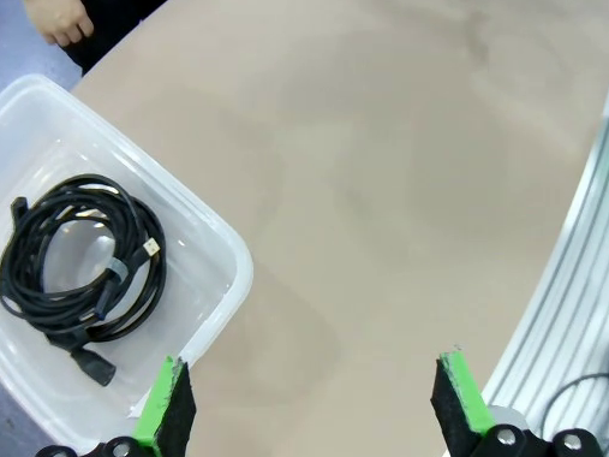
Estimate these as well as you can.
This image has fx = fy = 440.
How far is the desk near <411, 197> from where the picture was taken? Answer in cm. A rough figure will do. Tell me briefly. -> From the viewpoint of this photo, the desk near <411, 197> is 45 cm away.
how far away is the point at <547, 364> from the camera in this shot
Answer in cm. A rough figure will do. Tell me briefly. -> From where the picture was taken, the point at <547, 364> is about 54 cm away.
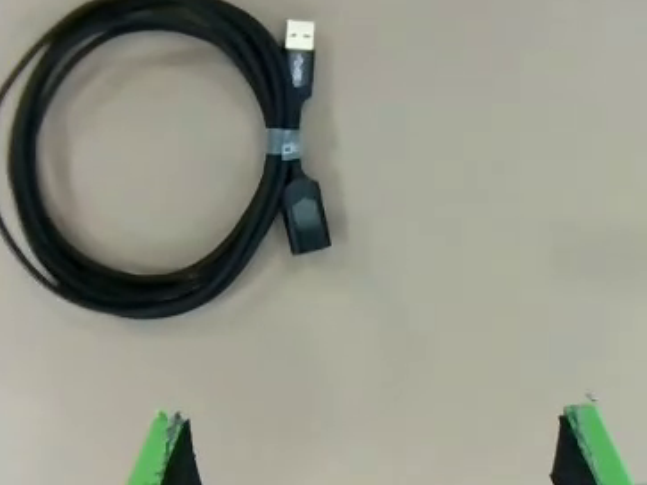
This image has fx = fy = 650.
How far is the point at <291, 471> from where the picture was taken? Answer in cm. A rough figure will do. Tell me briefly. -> From the viewpoint of this photo, the point at <291, 471> is 31 cm away.
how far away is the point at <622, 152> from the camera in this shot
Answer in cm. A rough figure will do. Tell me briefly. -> From where the picture was taken, the point at <622, 152> is about 27 cm away.
